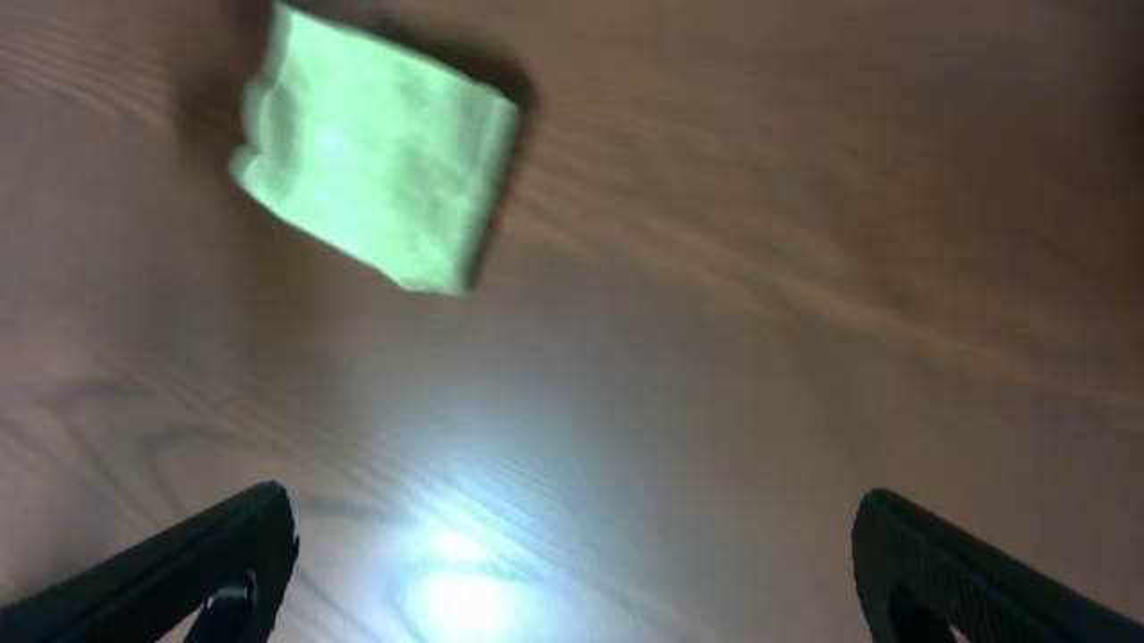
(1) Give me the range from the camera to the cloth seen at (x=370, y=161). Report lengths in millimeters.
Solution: Approximately 326 millimeters.
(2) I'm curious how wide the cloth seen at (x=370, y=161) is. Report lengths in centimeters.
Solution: roughly 11.9 centimeters
